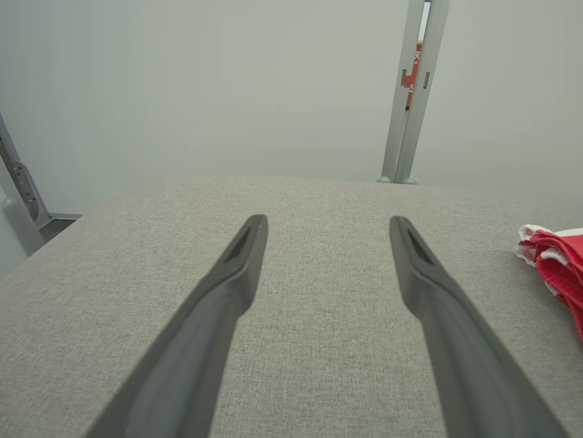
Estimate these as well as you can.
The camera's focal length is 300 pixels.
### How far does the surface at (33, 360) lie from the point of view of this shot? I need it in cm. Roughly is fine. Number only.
22

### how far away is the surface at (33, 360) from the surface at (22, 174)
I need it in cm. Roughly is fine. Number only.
90

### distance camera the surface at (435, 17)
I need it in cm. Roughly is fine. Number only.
56

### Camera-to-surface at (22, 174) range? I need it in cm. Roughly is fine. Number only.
87

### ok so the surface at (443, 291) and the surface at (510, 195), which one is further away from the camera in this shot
surface at (510, 195)

